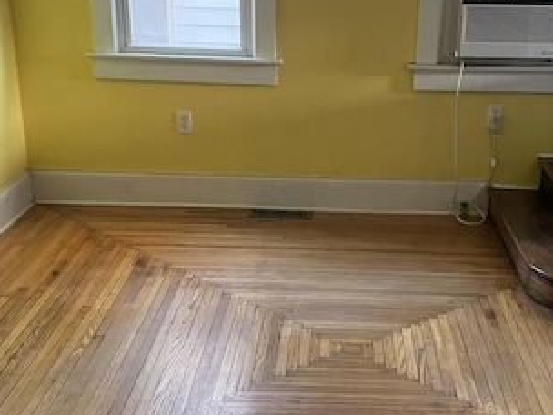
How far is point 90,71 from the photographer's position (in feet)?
14.9

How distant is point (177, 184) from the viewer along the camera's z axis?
4.68 meters

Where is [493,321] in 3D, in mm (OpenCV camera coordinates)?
(863, 450, 3348)

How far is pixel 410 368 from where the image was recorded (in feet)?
9.76

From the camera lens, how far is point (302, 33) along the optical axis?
4.40 m

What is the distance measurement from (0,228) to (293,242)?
143cm

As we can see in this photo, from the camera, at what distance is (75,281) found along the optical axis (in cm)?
375

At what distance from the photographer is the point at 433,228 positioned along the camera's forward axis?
439 cm

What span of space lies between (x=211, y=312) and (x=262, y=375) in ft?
1.85

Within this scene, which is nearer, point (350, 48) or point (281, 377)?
point (281, 377)

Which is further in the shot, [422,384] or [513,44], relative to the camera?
[513,44]

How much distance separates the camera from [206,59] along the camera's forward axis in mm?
4447

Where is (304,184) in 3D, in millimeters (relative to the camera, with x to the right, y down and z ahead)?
(153, -118, 4619)

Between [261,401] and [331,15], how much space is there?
226cm

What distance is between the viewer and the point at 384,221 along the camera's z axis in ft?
14.8

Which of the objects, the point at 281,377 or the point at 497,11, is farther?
the point at 497,11

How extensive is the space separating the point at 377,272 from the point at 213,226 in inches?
38.4

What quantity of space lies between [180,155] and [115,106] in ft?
1.35

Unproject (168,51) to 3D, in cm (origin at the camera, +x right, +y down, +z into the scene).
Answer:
(-54, -78, 451)

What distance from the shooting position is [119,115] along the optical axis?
181 inches

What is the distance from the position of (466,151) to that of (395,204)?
46cm
